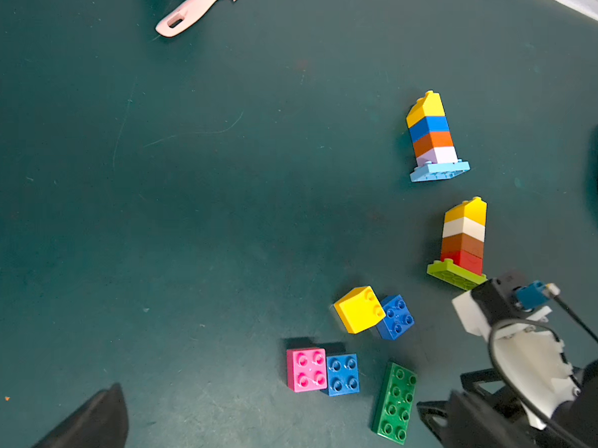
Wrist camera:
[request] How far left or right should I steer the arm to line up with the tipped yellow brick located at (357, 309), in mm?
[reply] 67 millimetres right
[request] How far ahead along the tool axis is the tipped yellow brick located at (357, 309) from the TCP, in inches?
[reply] 7.4 inches
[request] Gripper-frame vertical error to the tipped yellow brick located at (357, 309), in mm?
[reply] 123 millimetres down
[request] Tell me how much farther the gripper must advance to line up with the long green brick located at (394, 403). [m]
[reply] 0.157 metres
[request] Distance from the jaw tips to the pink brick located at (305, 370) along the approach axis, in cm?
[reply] 14.9 centimetres
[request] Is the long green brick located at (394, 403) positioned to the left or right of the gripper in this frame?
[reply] right
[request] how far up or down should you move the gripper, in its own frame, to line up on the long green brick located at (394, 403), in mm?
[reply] 207 millimetres down
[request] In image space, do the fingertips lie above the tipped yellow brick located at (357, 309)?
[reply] no
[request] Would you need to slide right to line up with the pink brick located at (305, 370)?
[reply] yes
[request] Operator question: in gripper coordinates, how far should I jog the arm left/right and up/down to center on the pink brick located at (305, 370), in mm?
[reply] 17 millimetres right, then 156 millimetres down
